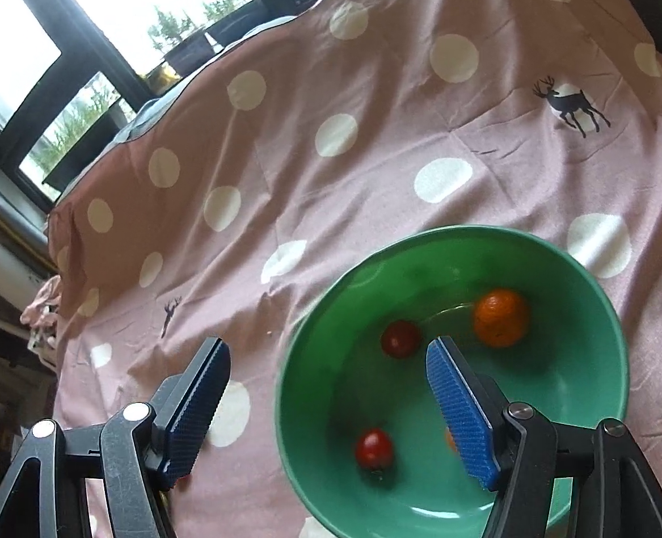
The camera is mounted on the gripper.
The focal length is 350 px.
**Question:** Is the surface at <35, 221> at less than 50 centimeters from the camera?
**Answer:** No.

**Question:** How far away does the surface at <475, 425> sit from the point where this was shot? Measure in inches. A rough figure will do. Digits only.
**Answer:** 3

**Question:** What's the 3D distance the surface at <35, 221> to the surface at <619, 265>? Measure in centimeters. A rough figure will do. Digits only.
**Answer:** 164

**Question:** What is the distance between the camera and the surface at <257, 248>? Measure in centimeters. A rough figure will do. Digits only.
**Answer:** 44

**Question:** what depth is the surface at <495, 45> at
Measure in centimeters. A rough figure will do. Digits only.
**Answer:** 34

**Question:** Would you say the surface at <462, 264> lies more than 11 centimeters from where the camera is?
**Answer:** Yes.

